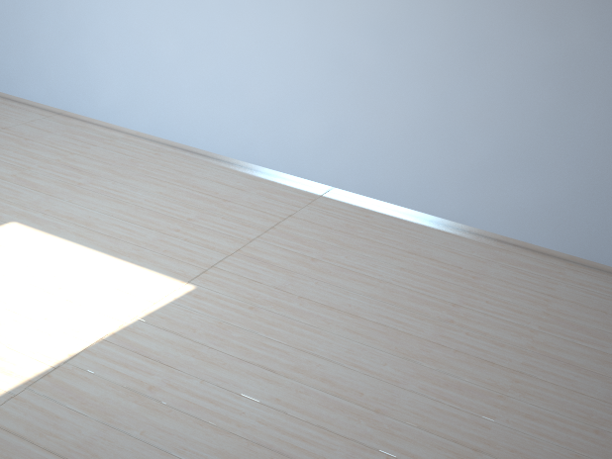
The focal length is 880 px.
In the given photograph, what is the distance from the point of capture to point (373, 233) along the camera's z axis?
18.3 ft

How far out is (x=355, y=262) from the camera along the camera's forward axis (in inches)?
201

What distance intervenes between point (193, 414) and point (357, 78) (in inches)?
120

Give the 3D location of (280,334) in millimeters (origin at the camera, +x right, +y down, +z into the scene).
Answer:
(-121, 499, 4196)

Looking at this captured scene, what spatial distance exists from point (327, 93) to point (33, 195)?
2.07 meters

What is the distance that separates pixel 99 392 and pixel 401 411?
1.26m

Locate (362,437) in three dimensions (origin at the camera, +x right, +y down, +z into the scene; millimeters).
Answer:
(223, 823, 3540)

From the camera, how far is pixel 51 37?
22.3ft

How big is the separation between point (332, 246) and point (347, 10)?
1.62m

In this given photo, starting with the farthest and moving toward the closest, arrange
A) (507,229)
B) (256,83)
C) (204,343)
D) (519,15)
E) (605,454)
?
1. (256,83)
2. (507,229)
3. (519,15)
4. (204,343)
5. (605,454)

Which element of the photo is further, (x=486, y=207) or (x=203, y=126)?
(x=203, y=126)

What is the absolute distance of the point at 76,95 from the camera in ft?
22.5

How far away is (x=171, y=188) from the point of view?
5784 millimetres

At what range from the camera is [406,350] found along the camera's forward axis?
425 cm

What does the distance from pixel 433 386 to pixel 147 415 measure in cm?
131

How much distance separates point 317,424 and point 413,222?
254 cm

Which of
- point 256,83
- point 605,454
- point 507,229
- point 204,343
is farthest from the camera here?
point 256,83

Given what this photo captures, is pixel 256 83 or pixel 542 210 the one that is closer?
pixel 542 210

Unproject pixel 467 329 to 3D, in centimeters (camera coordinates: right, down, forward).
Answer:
(82, 51, 455)

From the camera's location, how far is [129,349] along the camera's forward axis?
12.7 feet

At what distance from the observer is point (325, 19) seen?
19.1 feet

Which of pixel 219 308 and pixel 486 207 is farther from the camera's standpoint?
pixel 486 207

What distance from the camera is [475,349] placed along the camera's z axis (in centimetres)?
436
